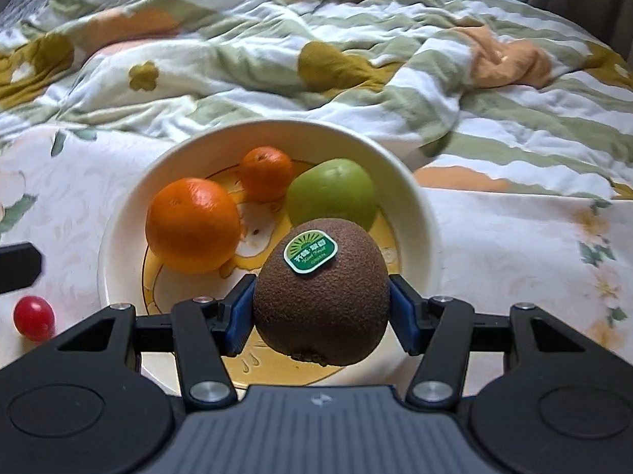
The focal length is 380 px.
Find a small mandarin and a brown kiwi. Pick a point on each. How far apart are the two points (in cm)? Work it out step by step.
Small mandarin: pixel (266, 173), depth ≈ 23.1 cm
Brown kiwi: pixel (322, 292), depth ≈ 11.0 cm
Gap in the image plane ≈ 5.3 cm
Depth gap = 23.1 − 11.0 = 12.1 cm
Straight-line distance = √(gap in the image plane² + depth gap²) = √(5.3² + 12.1²) = 13.2 cm
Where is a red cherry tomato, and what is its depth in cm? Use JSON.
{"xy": [33, 316], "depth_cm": 17.6}
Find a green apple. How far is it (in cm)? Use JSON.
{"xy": [332, 194], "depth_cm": 19.9}
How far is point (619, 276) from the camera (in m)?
0.20
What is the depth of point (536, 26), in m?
0.79
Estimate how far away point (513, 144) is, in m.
0.55
